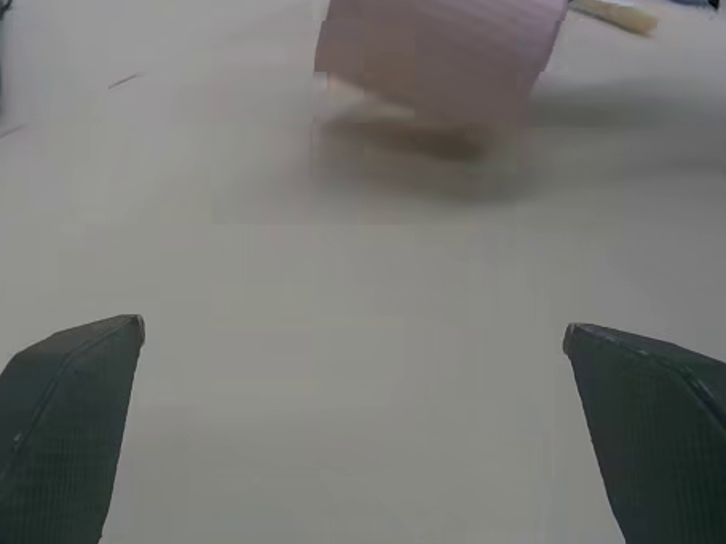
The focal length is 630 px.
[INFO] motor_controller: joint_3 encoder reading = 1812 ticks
From the camera's viewpoint, is the point near (439, 27) closer in than the surface at (10, 423)? (yes/no) Answer: no
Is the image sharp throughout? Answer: No, the image is blurred in places, most noticeably around the object at the top, and it shows blocky compression artefacts.
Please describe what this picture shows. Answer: The picture shows a pale surface with a blurred, pinkish, ridged object at the top, a partly visible beige item near the upper right corner, and two dark gripper fingers at the lower left and right.
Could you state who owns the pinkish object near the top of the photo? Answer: The photo does not show who owns that object, so I cannot tell.
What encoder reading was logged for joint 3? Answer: The logged encoder reading for joint 3 was 1812 ticks.
How far back from the lens is the surface at (627, 366)? Answer: about 8.8 cm
